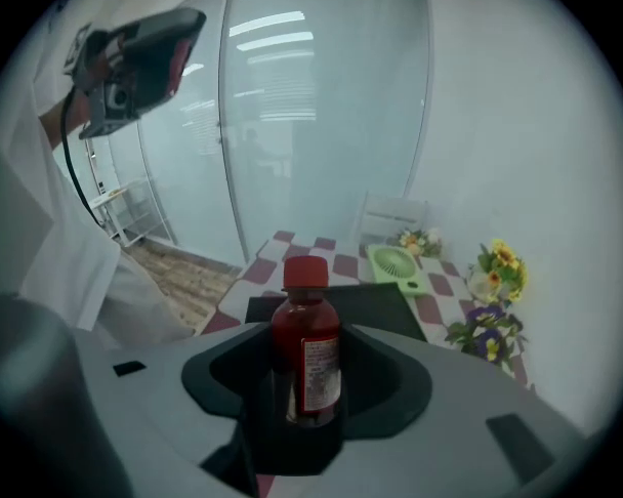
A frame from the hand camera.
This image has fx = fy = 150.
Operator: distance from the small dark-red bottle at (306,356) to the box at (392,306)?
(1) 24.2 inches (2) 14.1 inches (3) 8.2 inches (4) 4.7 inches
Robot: 3
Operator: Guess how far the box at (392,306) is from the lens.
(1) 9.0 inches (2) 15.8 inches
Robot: 1
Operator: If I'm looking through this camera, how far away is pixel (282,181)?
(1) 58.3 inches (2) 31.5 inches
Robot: 2
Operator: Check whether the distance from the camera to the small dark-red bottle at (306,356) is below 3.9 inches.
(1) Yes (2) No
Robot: 1
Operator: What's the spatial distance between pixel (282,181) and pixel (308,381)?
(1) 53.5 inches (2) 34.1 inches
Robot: 2
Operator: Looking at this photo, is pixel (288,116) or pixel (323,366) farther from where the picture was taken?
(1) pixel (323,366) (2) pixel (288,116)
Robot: 2
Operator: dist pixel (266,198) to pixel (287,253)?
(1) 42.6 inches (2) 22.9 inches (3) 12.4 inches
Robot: 2
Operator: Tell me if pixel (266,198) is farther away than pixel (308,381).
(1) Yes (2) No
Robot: 1
